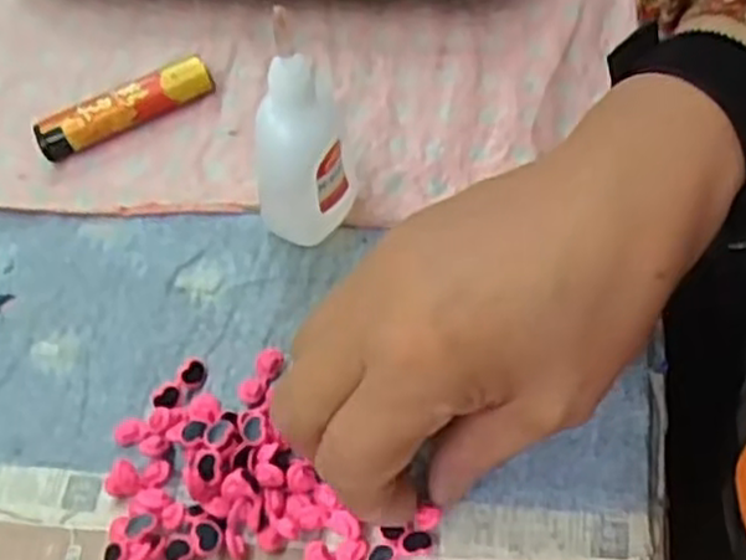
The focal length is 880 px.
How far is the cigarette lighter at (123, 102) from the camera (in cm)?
39.3
